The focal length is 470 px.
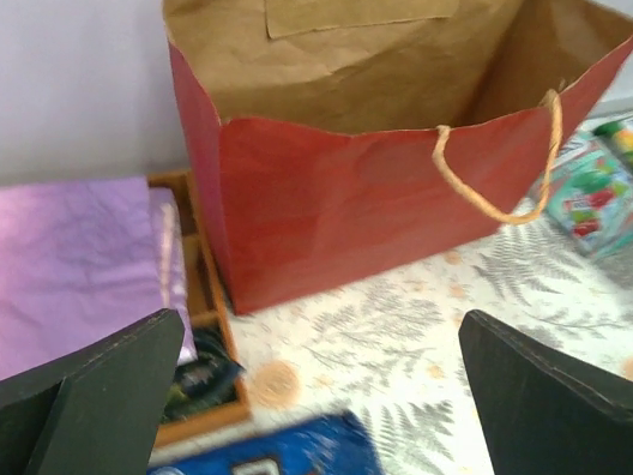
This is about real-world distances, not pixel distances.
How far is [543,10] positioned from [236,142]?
301 millimetres

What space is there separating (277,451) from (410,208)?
0.738 feet

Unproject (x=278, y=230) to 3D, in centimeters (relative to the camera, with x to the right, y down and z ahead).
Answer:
(-2.6, -0.4, 33.0)

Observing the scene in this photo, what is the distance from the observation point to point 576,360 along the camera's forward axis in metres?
0.10

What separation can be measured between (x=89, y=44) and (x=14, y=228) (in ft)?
0.55

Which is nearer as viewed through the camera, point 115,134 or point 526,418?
point 526,418

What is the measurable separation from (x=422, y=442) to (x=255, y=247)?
23.0cm

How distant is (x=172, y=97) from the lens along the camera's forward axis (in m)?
0.46

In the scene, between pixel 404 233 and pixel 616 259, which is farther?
pixel 616 259

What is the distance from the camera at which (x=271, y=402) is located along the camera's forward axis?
412 millimetres

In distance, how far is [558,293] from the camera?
494mm

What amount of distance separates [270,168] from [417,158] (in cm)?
9.9

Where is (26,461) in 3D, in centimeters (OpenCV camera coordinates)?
(-4.7, 3.6, 7.4)

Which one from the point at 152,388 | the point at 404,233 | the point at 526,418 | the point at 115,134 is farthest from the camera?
the point at 115,134

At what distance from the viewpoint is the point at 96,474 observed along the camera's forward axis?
0.10 m

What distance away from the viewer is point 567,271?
0.51m

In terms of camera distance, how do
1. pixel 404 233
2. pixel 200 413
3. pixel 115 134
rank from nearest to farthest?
pixel 200 413
pixel 404 233
pixel 115 134

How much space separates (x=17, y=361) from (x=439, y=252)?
0.40 m

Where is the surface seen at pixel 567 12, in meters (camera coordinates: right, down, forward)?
(0.197, -0.176, 0.364)

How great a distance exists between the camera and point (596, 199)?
1.773 feet

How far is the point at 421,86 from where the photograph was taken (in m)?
0.44

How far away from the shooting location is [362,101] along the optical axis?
16.65 inches
